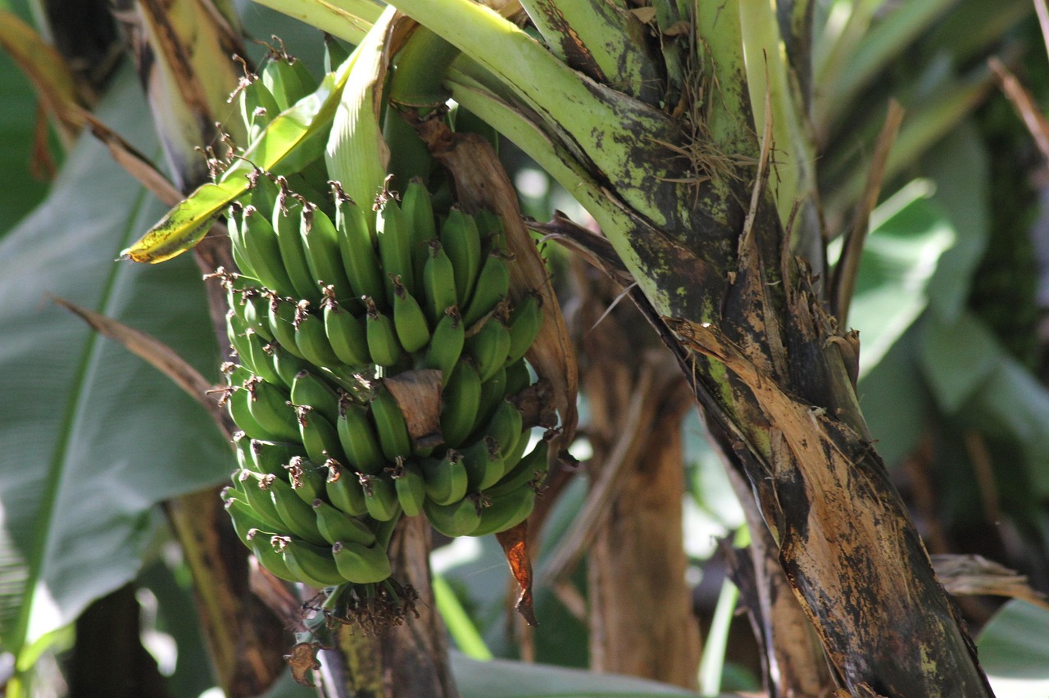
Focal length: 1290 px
Question: How long does the green banana located at (x=292, y=243) measure from end to end?
1) 0.15m
2) 0.07m
3) 0.10m
Answer: 1

Question: Width across the unripe banana fruit, please.
1) 0.17m
2) 0.08m
3) 0.35m
Answer: 3

Question: Can you estimate how long the unripe banana fruit is?
1) 0.59m
2) 1.24m
Answer: 1

